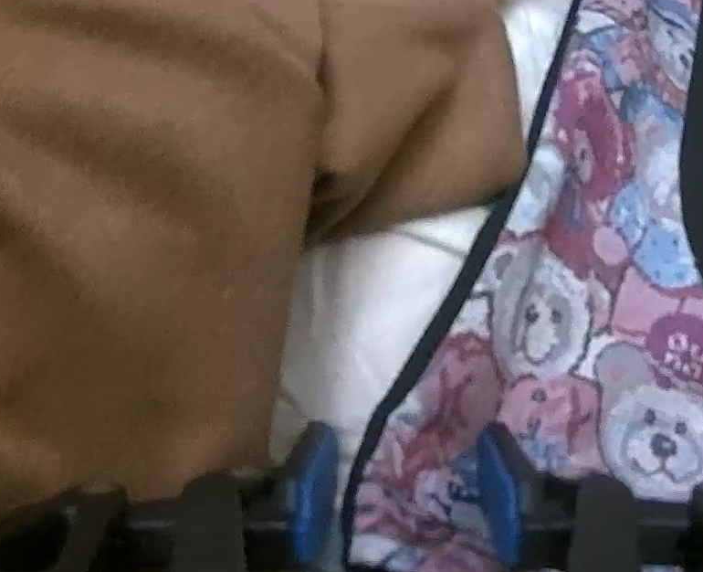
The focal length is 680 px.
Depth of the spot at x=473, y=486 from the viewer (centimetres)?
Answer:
14.5 cm
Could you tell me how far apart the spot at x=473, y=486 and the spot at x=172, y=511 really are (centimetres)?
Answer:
7.6 cm
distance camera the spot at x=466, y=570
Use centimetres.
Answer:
13.2 cm
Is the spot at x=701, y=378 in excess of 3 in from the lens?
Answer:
Yep
